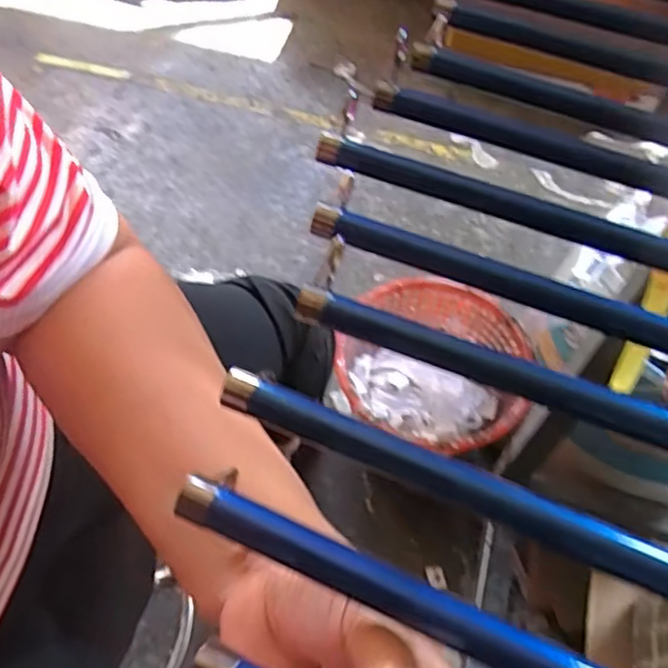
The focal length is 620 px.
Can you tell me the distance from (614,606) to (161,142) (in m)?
1.35

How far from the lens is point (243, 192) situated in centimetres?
146.6

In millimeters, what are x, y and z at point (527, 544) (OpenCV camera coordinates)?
(315, 343, 1011)

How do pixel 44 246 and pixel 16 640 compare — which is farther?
pixel 16 640

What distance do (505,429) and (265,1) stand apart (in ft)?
5.12

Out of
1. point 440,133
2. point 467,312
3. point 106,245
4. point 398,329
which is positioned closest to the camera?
point 398,329

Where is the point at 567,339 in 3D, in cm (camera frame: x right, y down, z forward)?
(30.2, 0.6, 80.2)

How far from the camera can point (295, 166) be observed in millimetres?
1497

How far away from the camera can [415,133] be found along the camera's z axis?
5.061 ft

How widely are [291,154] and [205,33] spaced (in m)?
0.56

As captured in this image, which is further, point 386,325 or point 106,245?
point 106,245

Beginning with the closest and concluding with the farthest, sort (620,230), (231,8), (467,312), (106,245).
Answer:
(620,230)
(106,245)
(467,312)
(231,8)

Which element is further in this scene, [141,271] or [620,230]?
[141,271]

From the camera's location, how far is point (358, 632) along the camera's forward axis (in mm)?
195

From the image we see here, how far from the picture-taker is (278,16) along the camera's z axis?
1.82m

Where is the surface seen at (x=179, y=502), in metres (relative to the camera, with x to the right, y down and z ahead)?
(-0.050, 0.054, 0.200)

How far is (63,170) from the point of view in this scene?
0.30 metres

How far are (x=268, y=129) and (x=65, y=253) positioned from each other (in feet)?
4.51

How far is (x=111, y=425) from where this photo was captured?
0.29m

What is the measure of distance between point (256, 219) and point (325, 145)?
1125 mm

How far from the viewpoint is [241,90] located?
1689mm

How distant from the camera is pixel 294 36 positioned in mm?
1891

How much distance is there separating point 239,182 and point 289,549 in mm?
1377
